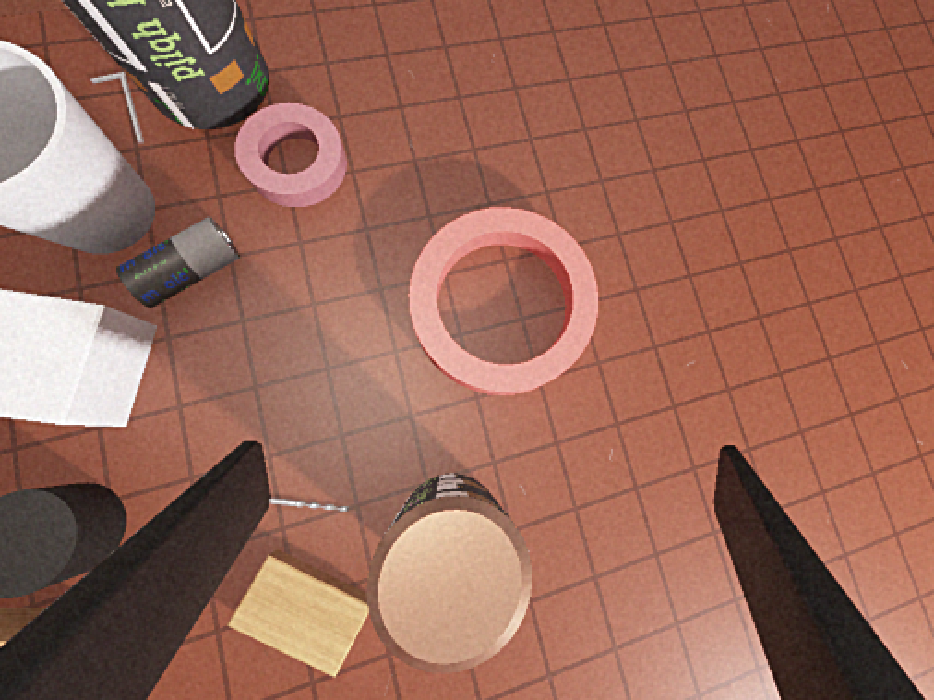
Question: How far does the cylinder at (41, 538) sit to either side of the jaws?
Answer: 206mm to the left

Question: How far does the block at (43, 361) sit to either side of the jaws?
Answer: 210mm to the left

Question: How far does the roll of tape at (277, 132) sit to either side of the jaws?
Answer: 149mm to the left

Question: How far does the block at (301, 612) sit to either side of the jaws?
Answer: 109mm to the left

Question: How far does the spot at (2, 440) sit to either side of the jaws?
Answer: 261mm to the left

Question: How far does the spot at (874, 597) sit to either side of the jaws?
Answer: 199mm to the right

